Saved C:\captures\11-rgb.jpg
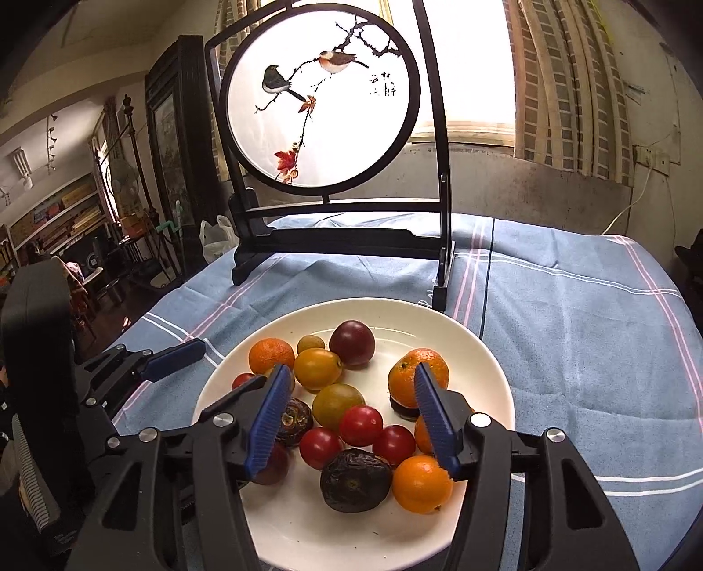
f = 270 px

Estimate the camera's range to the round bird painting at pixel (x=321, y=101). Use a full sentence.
The camera is separated from the round bird painting at pixel (x=321, y=101) by 284mm.

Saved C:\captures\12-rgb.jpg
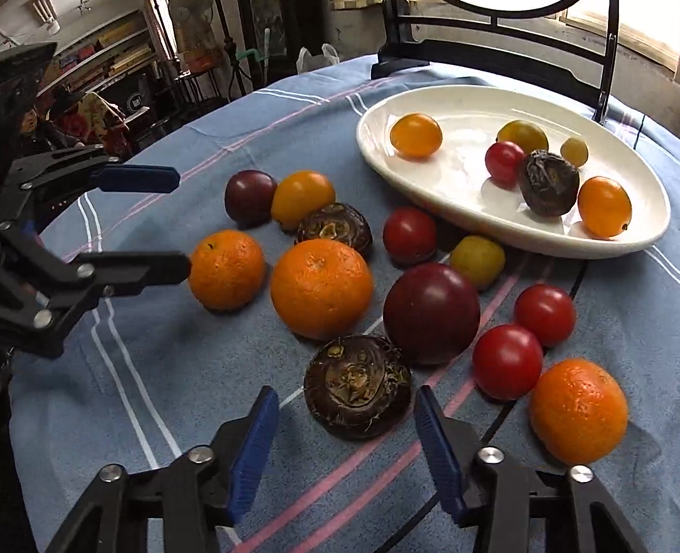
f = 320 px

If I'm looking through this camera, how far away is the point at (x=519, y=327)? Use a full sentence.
The point at (x=519, y=327) sits 112mm from the camera.

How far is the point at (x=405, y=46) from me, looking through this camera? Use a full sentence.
The camera's distance to the point at (x=405, y=46) comes out to 438mm.

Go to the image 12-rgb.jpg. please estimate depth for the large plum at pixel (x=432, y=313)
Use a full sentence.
Along the camera's viewing axis, the large plum at pixel (x=432, y=313) is 112mm out.

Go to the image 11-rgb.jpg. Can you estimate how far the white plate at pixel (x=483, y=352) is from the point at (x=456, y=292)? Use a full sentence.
distance from the point at (x=456, y=292) to the white plate at pixel (x=483, y=352) is roughly 141mm

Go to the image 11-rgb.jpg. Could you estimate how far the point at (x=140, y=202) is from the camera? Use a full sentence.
The estimated depth of the point at (x=140, y=202) from the camera is 1639mm.

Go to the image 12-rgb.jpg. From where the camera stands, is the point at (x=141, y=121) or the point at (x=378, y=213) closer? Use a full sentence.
When the point at (x=141, y=121) and the point at (x=378, y=213) are compared by distance to the camera, the closer is the point at (x=378, y=213).

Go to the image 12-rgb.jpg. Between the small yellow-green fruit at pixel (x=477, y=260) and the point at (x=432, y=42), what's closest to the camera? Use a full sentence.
In the depth comparison of the small yellow-green fruit at pixel (x=477, y=260) and the point at (x=432, y=42), the closer one is the small yellow-green fruit at pixel (x=477, y=260).

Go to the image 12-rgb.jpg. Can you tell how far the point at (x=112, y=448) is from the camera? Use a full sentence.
Measured from the camera, the point at (x=112, y=448) is 114mm away.

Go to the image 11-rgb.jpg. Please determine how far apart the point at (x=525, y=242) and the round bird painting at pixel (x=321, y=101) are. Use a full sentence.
Taking depth into account, the point at (x=525, y=242) and the round bird painting at pixel (x=321, y=101) are 399mm apart.

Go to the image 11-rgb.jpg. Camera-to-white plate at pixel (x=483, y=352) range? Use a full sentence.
The depth of the white plate at pixel (x=483, y=352) is 201mm.

